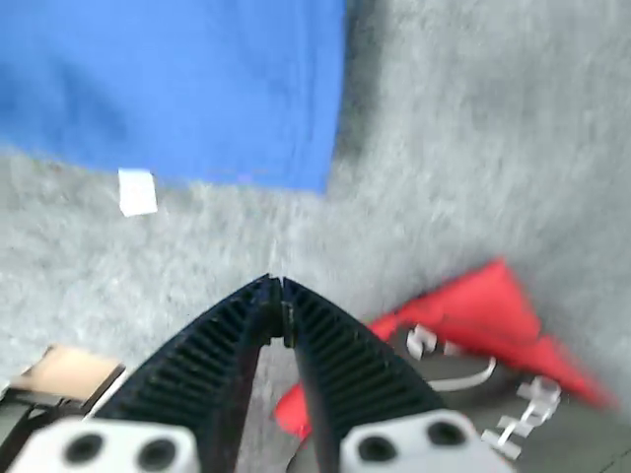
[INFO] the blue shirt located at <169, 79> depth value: 7.0 in
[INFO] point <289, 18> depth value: 6.4 in
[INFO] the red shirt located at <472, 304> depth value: 8.1 in
